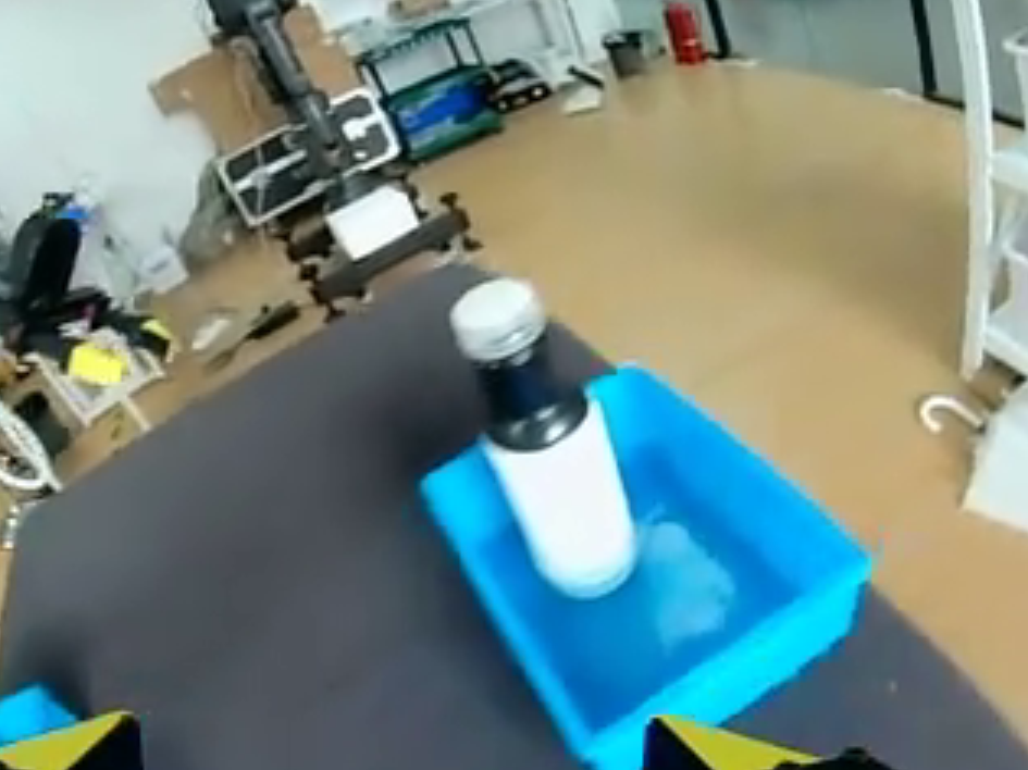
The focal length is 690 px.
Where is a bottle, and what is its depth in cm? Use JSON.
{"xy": [549, 442], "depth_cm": 33.6}
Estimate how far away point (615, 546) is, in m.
0.393
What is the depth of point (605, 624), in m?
0.402
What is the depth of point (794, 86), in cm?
276.0
